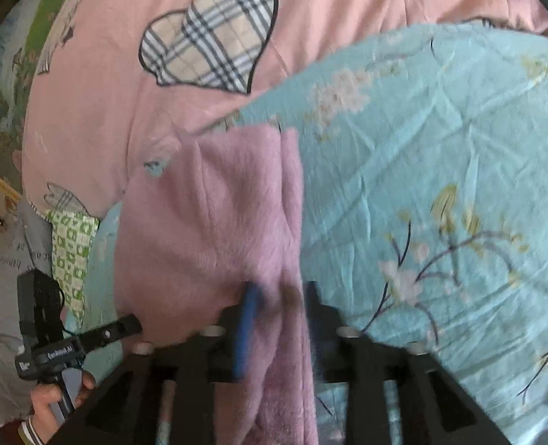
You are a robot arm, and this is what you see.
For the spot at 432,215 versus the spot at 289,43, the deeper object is the spot at 289,43.
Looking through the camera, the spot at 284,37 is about 8.3 in away.
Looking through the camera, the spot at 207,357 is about 2.6 in away.
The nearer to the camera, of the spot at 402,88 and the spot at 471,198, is the spot at 471,198.
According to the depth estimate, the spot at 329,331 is 3.1 in from the camera.
